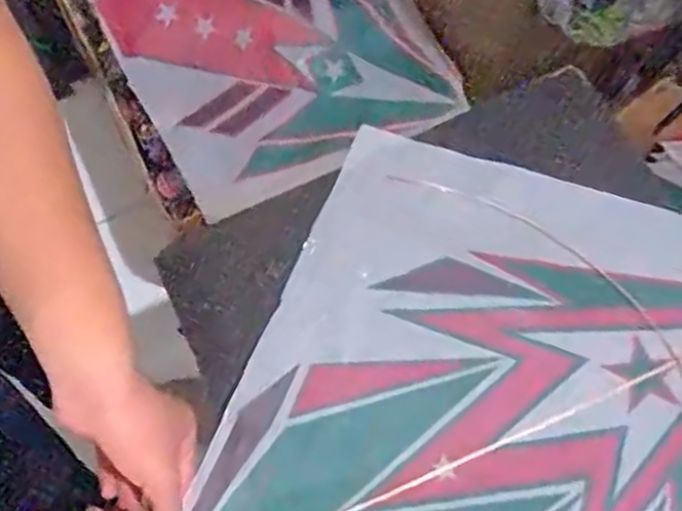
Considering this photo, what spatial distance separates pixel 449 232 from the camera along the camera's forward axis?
23.08 inches

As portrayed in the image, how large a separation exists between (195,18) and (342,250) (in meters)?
0.517

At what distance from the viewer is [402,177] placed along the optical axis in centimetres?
59.7

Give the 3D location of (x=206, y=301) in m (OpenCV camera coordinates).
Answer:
(-0.108, 0.037, 0.581)

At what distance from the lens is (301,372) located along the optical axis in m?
0.550

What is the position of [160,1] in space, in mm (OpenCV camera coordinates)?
(-244, -345, 970)

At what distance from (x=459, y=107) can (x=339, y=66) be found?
0.536ft

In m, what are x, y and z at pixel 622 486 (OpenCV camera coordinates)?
(0.198, 0.163, 0.537)

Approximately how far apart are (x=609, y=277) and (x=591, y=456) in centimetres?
13.6

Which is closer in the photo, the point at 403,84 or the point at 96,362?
the point at 96,362

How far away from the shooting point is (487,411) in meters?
0.549

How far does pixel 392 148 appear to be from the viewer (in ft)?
1.968

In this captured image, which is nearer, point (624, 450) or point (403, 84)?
point (624, 450)

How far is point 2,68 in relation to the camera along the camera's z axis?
13.92 inches

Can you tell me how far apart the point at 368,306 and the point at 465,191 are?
0.401 ft

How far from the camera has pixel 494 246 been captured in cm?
58.7

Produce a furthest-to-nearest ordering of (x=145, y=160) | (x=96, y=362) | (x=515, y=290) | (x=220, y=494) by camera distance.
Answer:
(x=145, y=160), (x=515, y=290), (x=220, y=494), (x=96, y=362)

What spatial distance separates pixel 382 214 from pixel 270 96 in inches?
16.02

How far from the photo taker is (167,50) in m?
0.952

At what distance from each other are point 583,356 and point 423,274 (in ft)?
0.433

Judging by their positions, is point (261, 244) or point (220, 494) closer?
point (220, 494)

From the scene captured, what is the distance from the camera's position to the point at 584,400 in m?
0.553

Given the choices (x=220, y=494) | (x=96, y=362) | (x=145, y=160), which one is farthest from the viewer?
(x=145, y=160)
